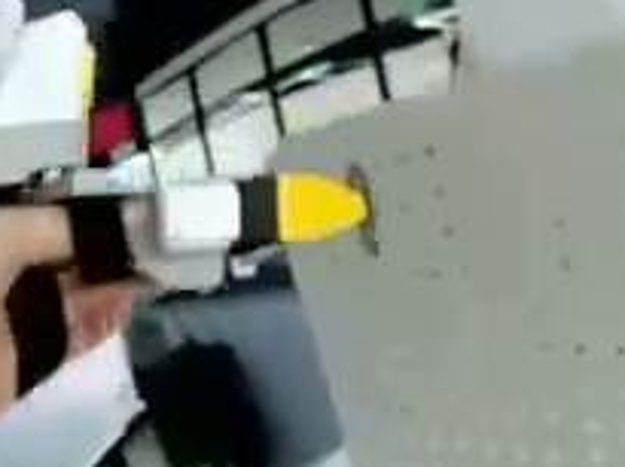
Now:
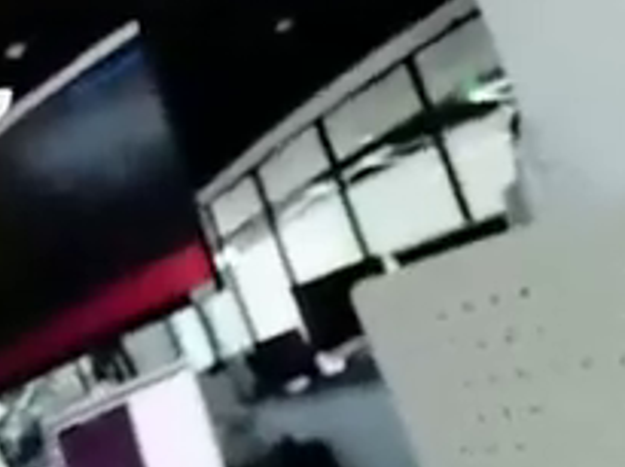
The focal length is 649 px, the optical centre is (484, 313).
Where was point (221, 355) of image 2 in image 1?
hidden
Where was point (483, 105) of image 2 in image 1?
[426, 31]
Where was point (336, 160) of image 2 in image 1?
[273, 69]
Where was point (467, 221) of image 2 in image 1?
hidden
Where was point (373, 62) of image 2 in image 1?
out of view
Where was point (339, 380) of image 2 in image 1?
[250, 284]
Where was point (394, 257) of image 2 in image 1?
hidden
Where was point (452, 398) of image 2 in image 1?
[348, 262]
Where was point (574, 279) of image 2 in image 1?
[479, 143]
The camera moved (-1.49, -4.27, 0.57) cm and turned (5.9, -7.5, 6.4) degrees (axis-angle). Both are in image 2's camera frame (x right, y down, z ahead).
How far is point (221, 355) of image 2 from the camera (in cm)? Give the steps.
Same point in image 1: hidden, so can't triangulate
Estimated depth ≈ 526.1 cm
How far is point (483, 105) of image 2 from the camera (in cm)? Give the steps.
Same point in image 1: (426, 31)
Lens distortion: too large to triangulate
Estimated depth ≈ 384.5 cm
